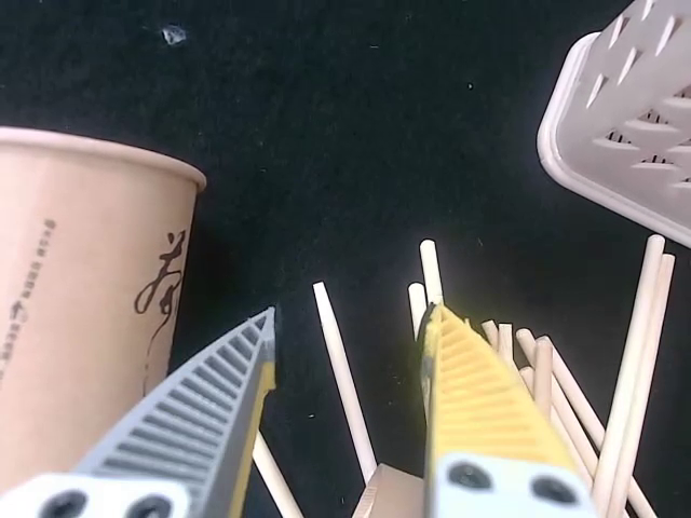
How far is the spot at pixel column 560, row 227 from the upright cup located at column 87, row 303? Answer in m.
0.171 m.
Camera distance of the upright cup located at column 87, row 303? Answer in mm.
121 mm.
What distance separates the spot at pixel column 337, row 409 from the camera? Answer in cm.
17.7 cm.
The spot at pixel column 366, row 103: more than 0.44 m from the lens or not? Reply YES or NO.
NO.
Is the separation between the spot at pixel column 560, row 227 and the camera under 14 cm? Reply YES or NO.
NO.
